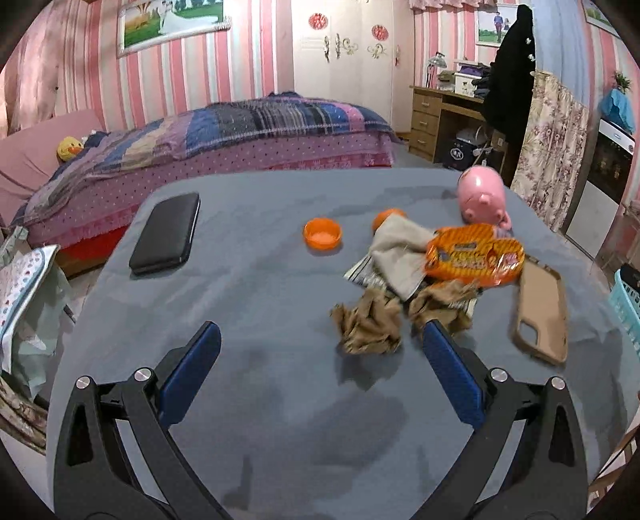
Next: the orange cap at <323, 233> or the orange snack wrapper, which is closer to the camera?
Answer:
the orange snack wrapper
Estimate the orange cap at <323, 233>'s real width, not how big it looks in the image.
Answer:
42 mm
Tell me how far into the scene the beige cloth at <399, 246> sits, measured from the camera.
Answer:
225 mm
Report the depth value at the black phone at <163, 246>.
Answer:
248 mm
